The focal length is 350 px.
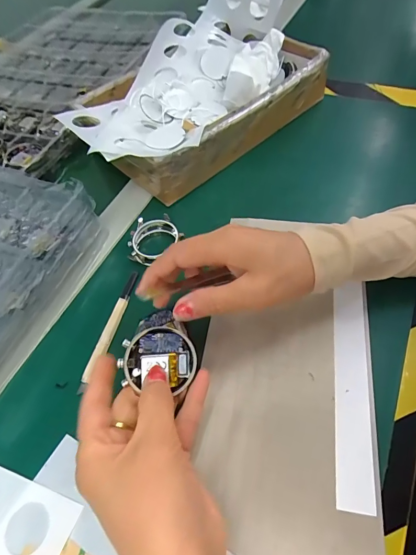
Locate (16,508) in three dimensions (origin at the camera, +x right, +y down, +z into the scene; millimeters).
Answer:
(-127, 154, 241)

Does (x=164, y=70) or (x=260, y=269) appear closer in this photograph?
(x=260, y=269)

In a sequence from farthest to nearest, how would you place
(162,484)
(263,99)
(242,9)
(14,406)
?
1. (242,9)
2. (263,99)
3. (14,406)
4. (162,484)

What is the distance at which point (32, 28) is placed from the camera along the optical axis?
28.56 inches

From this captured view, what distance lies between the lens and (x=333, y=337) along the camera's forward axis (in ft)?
0.903

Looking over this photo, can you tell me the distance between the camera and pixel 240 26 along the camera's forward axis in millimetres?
496

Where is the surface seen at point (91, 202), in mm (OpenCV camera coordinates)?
(-112, -72, 341)

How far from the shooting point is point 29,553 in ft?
0.744

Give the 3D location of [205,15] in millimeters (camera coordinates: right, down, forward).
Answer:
(-2, -364, 482)

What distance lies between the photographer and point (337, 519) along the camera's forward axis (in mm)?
214

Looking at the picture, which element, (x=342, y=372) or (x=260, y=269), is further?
(x=342, y=372)

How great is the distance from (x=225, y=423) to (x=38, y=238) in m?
0.235

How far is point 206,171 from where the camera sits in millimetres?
384

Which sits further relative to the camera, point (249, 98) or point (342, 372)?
point (249, 98)

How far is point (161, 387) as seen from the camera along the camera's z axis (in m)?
0.208

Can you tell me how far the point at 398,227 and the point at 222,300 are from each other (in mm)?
141

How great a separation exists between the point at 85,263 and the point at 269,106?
259 millimetres

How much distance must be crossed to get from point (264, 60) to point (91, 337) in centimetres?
36.5

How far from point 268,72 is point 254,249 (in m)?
0.294

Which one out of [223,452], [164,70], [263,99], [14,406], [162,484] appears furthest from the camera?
[164,70]

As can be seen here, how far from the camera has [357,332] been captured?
0.273 m

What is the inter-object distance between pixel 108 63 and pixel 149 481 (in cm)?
63.1

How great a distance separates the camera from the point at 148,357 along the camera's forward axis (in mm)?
227
